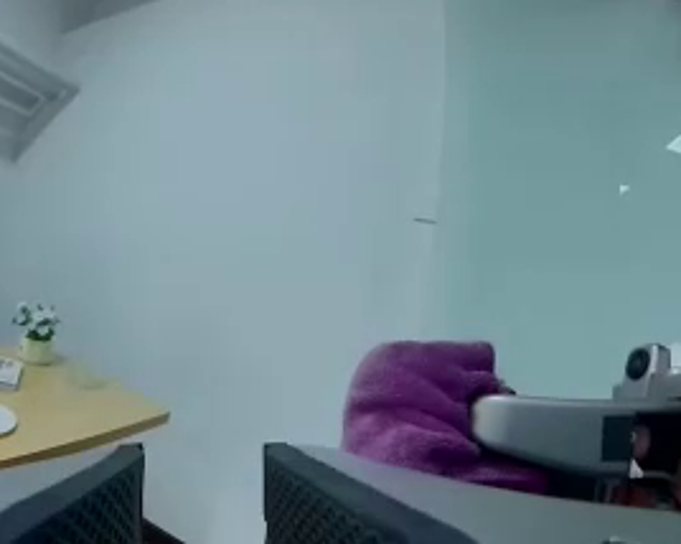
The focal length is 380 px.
When point 440,204 and point 171,222 are compared by camera distance, the farther is point 171,222.
For point 481,189 versus point 113,224, closer to the camera is point 481,189.
Of point 204,273 and point 52,369, the camera is closer to point 52,369.
The estimated depth of point 265,405 from the camera is 4.1 feet.
